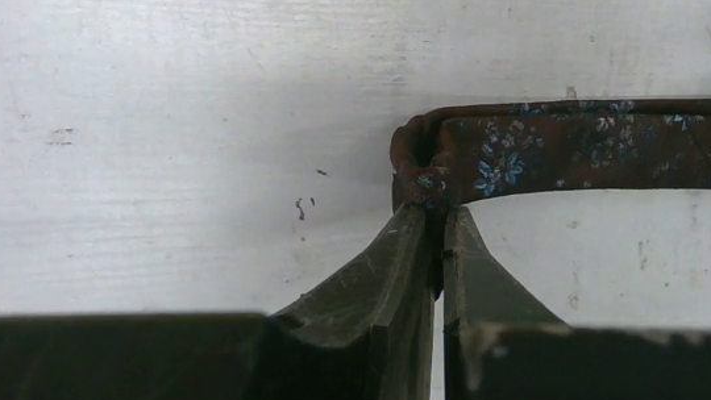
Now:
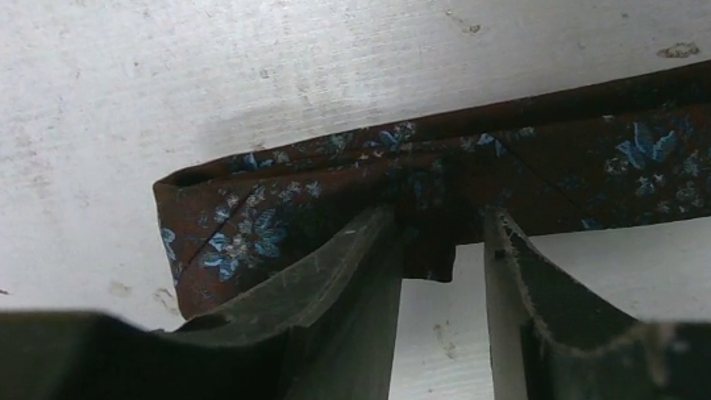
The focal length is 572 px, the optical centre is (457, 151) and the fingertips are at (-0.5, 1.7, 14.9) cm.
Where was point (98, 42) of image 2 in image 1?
out of view
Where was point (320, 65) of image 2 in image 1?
[628, 41]
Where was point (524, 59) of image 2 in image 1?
out of view
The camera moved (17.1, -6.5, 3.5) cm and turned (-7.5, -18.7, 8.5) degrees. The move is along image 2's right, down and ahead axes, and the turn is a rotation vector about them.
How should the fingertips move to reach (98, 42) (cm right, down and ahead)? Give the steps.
Match in image 1: out of view, so can't triangulate
Depth by eye ≈ 16.0 cm
Right of the camera ≈ -10.2 cm
Down from the camera ≈ -3.1 cm
Offset = (right, down, depth) − fingertips = (-10.2, -3.1, 16.0) − (-0.5, 1.7, 14.9) = (-9.7, -4.8, 1.1) cm
Between the fingers? no
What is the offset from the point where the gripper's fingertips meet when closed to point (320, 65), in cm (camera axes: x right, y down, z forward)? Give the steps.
Match in image 1: (628, 41)
Lens distortion: small
With the camera's turn undone = (628, 41) rotated by (7.5, 18.7, -8.5) degrees = (845, -112)
Parallax in x = 845 − 320 = 525 px
Pixels from centre = 845 − 457 = 388 px
Depth = (focal length × move right − pixels from centre × move ahead) / parallax = (572 × 17.1 − 388 × 3.5) / 525 = (9781.2 − 1358) / 525 = 8423.2 / 525 = 16.0 cm
Right of the camera = (x − centre x) × depth / focal length = (320 − 457) × 16.0 / 572 = -3.8 cm
Down from the camera = (y − centre y) × depth / focal length = (65 − 151) × 16.0 / 572 = -2.4 cm
Offset = (right, down, depth) − fingertips = (-3.8, -2.4, 16.0) − (-0.5, 1.7, 14.9) = (-3.3, -4.1, 1.1) cm
Between the fingers? no
